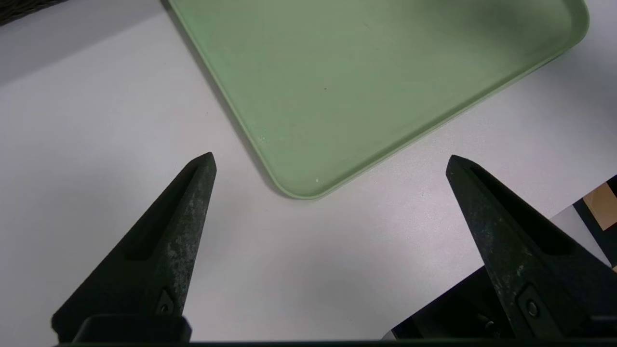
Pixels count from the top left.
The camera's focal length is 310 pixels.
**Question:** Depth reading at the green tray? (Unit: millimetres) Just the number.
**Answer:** 302

